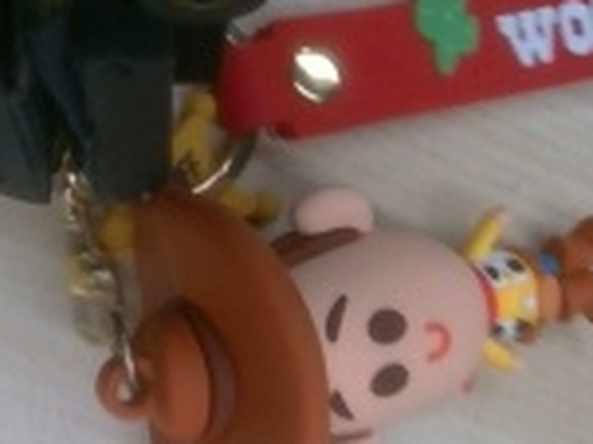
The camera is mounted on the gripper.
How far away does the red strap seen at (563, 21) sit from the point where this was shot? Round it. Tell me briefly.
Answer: 0.13 m.
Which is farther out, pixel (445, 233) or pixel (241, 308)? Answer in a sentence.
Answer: Pixel (445, 233) is farther.
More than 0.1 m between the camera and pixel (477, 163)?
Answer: yes
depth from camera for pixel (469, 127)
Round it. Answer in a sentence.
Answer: It's 0.14 m away.
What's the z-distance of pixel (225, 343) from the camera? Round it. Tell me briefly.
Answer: Estimated at 0.08 m.
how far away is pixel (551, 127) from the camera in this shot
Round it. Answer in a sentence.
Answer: The depth is 0.14 m.
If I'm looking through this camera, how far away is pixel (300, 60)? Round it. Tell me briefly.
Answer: Depth: 0.12 m.
